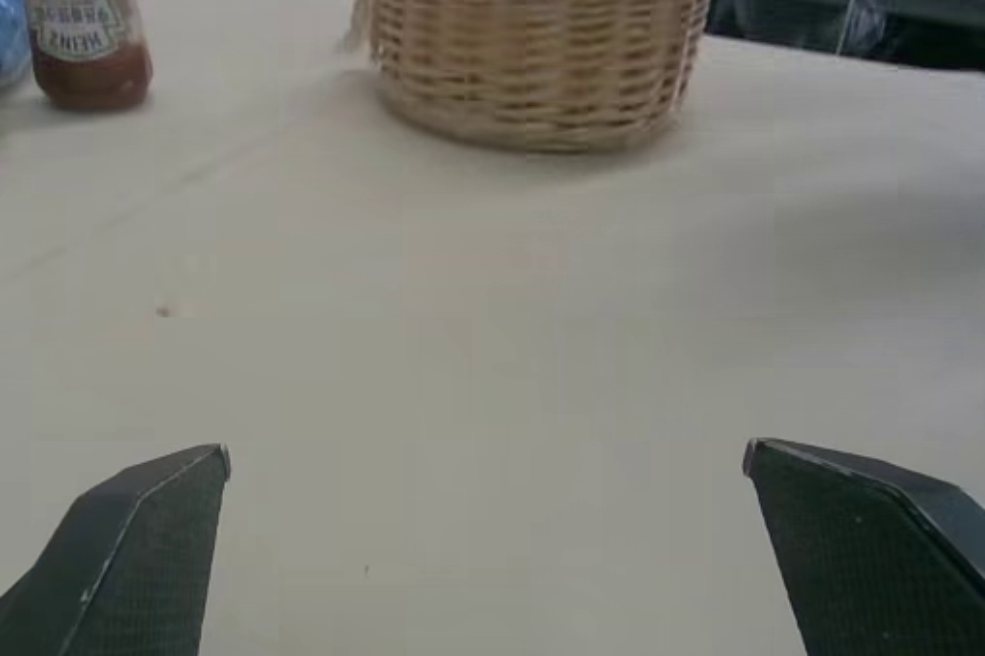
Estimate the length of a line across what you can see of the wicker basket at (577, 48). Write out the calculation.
Real span ≈ 17.5 cm
Edge pixels: (370, 48), (695, 48)
Apparent span = 695 - 370 = 325 px
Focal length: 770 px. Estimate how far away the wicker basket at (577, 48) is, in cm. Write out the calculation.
Depth = focal length × real span / apparent span = 770 × 17.5 / 325 = 41.5 cm
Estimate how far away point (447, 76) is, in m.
0.401
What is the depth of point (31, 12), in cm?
40.1
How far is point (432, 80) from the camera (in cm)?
40.7
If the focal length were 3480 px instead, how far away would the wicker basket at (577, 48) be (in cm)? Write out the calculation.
Depth = focal length × real span / apparent span = 3480 × 17.5 / 325 = 187.4 cm
